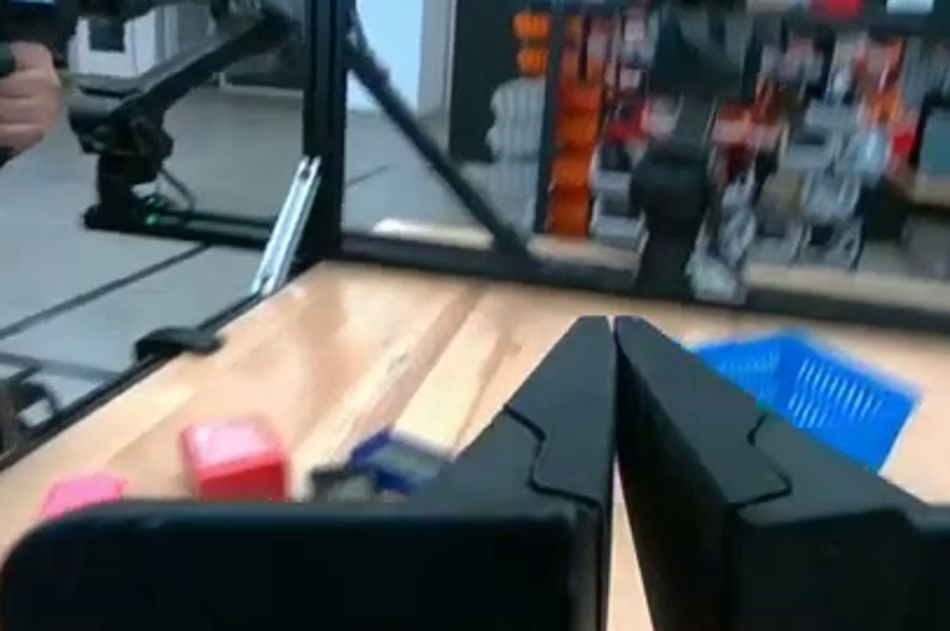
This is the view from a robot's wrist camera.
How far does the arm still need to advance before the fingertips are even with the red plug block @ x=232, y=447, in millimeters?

235 millimeters

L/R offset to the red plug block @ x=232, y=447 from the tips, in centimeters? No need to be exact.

17 centimeters left

